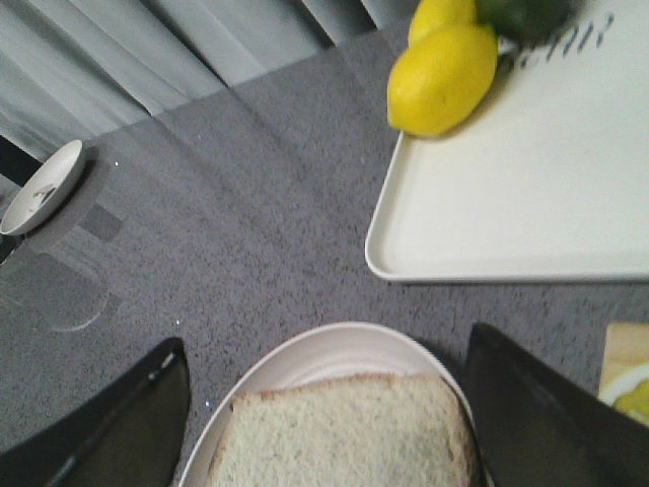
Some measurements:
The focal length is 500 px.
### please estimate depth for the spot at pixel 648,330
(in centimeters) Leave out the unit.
20.7

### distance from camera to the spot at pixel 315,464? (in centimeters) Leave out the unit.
20.8

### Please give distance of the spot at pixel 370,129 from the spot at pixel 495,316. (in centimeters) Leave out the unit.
23.4

